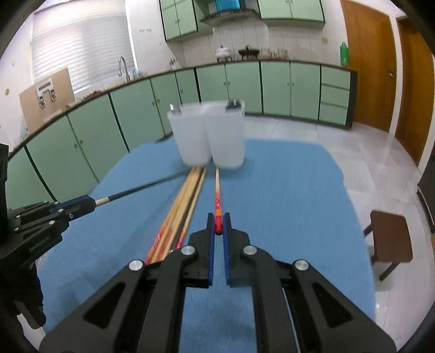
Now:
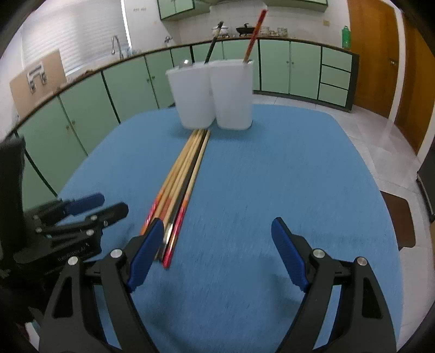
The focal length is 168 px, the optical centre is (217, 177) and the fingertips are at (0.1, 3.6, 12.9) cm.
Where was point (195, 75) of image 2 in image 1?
[192, 122]
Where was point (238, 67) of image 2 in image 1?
[229, 116]
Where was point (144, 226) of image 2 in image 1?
[151, 252]
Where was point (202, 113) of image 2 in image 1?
[200, 152]
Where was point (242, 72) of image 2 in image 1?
[233, 119]
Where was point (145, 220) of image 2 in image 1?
[151, 246]
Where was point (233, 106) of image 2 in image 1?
[225, 148]
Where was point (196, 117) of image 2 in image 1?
[195, 156]
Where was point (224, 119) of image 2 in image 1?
[218, 159]
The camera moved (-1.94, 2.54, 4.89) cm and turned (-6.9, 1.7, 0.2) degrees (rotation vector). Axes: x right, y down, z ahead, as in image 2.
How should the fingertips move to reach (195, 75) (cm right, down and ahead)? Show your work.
In image 1: (192, 122)
Lens distortion: too large to triangulate
Depth ≈ 23.4 cm
Right of the camera ≈ -3.7 cm
Down from the camera ≈ -16.6 cm
From the fingertips = (right, down, depth) - fingertips = (-3.7, -16.6, 23.4) - (0.1, 3.6, 12.9) = (-3.8, -20.2, 10.5) cm
Between the fingers? no
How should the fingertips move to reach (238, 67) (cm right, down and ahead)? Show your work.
In image 1: (229, 116)
Lens distortion: too large to triangulate
Depth ≈ 20.6 cm
Right of the camera ≈ 3.0 cm
Down from the camera ≈ -16.3 cm
From the fingertips = (right, down, depth) - fingertips = (3.0, -16.3, 20.6) - (0.1, 3.6, 12.9) = (2.9, -19.9, 7.7) cm
Between the fingers? no
